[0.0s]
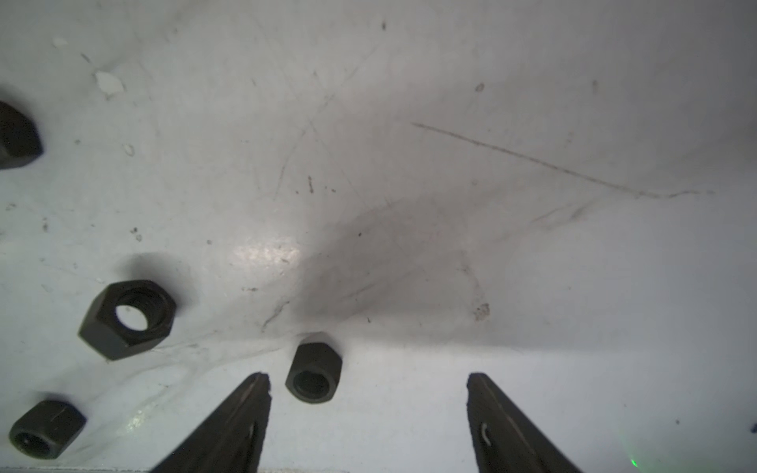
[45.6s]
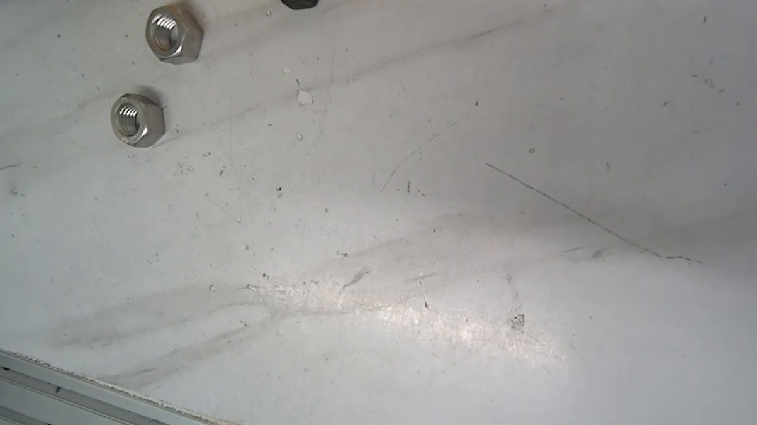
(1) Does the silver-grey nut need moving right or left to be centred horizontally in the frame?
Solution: right
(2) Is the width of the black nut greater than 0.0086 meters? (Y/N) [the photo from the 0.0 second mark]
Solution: Y
